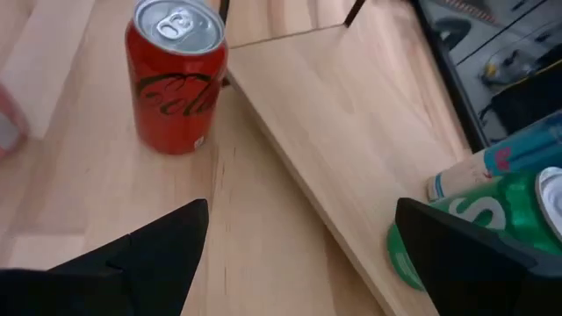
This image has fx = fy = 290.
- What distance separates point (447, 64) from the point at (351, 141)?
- 326 millimetres
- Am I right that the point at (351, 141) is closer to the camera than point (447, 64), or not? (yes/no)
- yes
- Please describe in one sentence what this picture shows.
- A gripper's two dark fingers extend over a light wooden surface on which drink cans and a wooden board can be seen.
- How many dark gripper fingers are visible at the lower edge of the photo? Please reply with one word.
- Two
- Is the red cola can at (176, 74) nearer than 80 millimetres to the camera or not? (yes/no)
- no
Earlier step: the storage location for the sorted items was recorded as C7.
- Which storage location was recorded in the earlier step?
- Location C7
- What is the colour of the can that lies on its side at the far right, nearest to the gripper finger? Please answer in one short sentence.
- The can is green.
